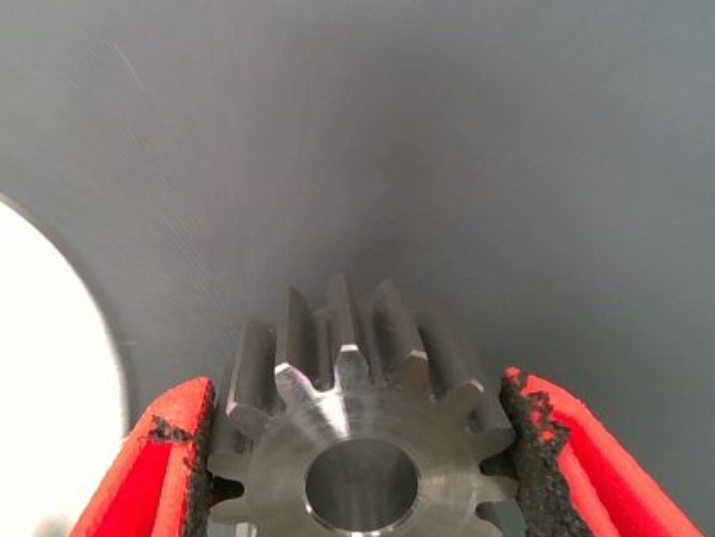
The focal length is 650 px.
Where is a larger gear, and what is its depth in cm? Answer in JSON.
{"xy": [360, 423], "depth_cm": 8.1}
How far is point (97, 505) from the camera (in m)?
0.069
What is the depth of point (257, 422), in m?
0.081
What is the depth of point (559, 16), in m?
0.159
